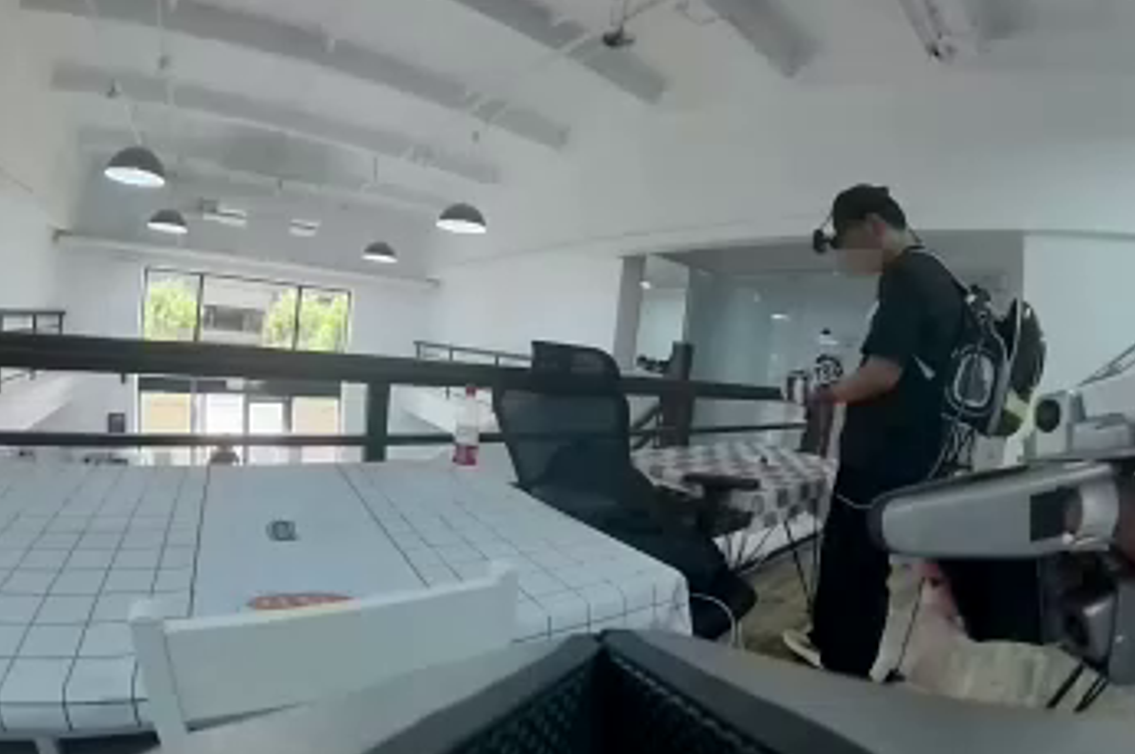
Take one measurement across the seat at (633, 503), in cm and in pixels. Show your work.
Real size ≈ 90.8 cm
Opposite edges: (532, 384), (736, 624)
Size in the image = √((736 − 532)² + (624 − 384)²) = 315 px
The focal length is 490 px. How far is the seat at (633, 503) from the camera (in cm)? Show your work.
Distance from the camera = focal length × real size / size in the image = 490 × 90.8 / 315 = 141.2 cm
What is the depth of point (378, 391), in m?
1.330
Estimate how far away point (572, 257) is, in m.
5.257
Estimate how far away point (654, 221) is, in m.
4.503
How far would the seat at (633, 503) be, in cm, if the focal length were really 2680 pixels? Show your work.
Distance from the camera = focal length × real size / size in the image = 2680 × 90.8 / 315 = 772.5 cm
